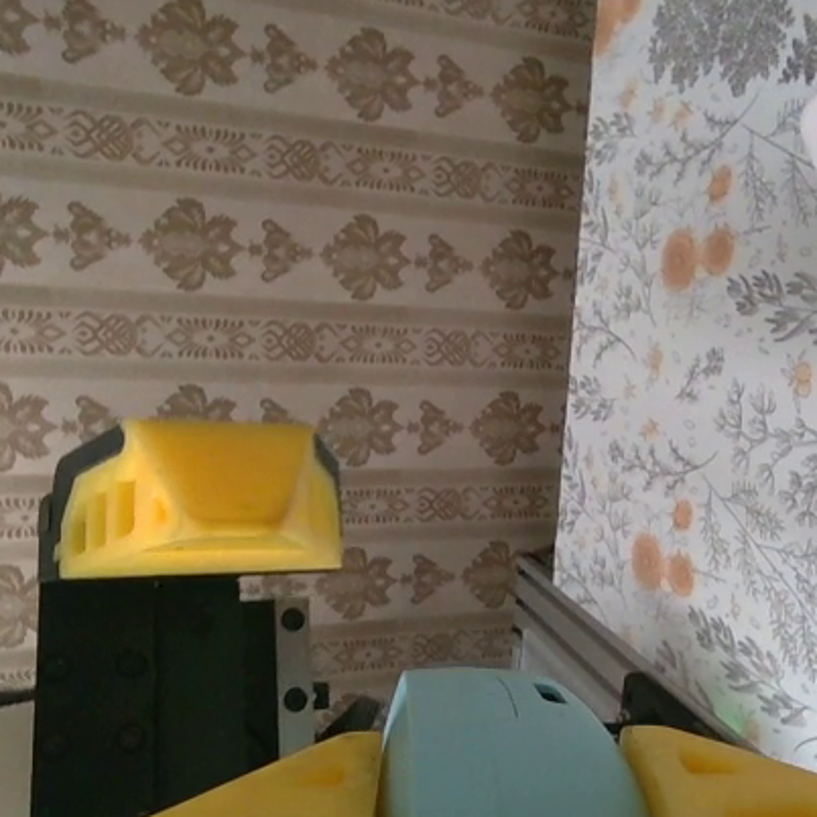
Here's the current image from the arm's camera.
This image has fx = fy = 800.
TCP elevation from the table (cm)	26.1
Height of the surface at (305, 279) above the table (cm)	20.3
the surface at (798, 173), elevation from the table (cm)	0.0
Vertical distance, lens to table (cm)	29.6
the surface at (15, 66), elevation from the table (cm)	40.2
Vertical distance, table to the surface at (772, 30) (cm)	0.0
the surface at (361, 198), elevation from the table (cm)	16.0
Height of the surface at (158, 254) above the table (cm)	31.4
